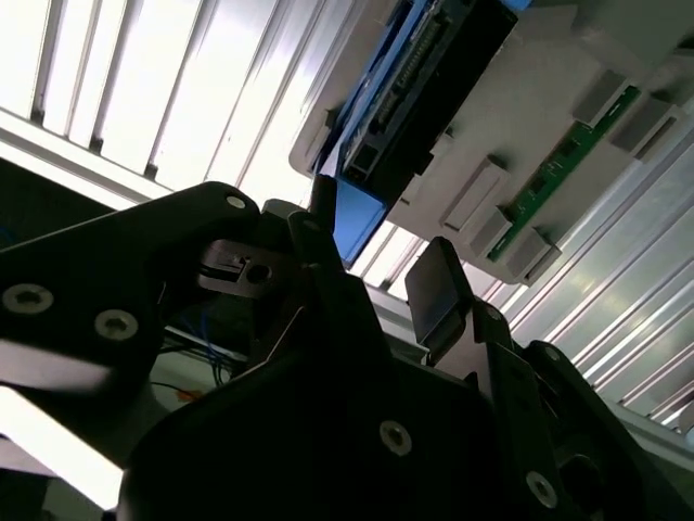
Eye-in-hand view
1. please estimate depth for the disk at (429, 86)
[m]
Somewhere near 0.132 meters.
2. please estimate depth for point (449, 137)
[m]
Somewhere near 0.274 meters.
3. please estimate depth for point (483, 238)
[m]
Somewhere near 0.307 meters.
